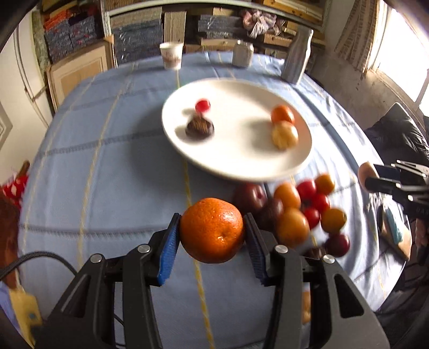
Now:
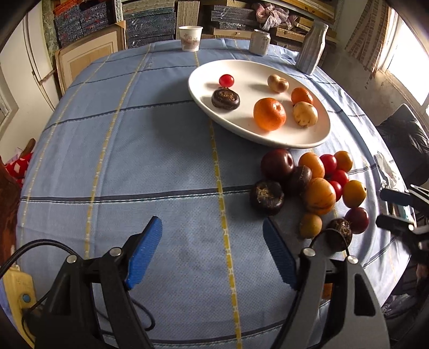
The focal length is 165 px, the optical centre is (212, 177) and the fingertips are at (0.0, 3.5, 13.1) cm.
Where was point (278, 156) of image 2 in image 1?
[247, 194]
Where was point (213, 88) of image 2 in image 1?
[189, 116]
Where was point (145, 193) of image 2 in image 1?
[125, 228]
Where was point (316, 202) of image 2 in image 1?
[287, 236]
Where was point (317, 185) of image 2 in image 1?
[288, 220]
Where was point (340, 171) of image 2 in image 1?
[320, 195]
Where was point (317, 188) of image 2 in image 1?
[288, 223]
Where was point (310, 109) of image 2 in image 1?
[289, 130]
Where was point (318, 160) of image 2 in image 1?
[294, 190]
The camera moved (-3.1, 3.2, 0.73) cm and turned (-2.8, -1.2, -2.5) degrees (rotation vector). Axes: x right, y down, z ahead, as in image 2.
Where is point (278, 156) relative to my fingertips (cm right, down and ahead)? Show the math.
Match in image 1: (247, 194)
Lens distortion: too large to triangulate
Depth by eye ≈ 17.0 cm
Right of the camera ≈ 7.3 cm
Down from the camera ≈ -2.3 cm
Offset = (right, down, depth) - fingertips = (7.3, -2.3, 17.0) - (0.0, 3.5, 13.1) = (7.3, -5.8, 3.9) cm
Between the fingers? no
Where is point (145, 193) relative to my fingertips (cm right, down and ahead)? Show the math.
Match in image 1: (125, 228)
Lens distortion: too large to triangulate
Depth by eye ≈ 17.5 cm
Right of the camera ≈ -7.5 cm
Down from the camera ≈ 1.9 cm
Offset = (right, down, depth) - fingertips = (-7.5, 1.9, 17.5) - (0.0, 3.5, 13.1) = (-7.5, -1.6, 4.4) cm
Between the fingers? no
